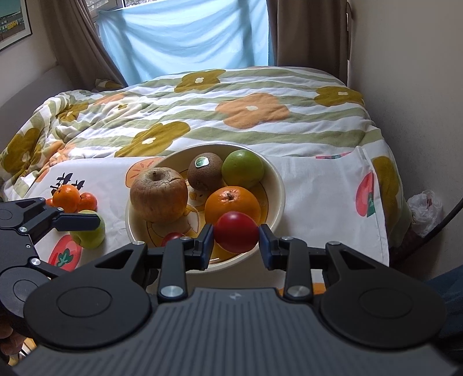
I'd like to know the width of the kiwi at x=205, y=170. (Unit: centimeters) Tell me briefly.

About 4.5cm, judging by the image.

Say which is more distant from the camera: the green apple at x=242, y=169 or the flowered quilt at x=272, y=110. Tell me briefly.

The flowered quilt lies farther out.

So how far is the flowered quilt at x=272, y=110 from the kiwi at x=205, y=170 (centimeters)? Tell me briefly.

Roughly 61.2cm.

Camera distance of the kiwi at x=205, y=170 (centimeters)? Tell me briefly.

27.7cm or so.

